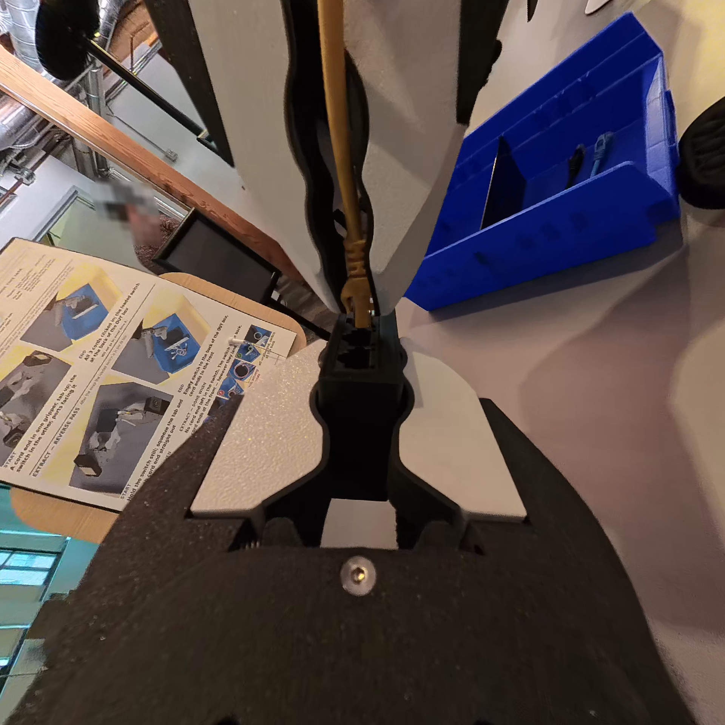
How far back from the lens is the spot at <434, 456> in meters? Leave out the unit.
0.075
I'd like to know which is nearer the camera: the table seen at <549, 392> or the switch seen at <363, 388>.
switch
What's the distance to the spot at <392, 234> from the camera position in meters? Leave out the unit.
0.087
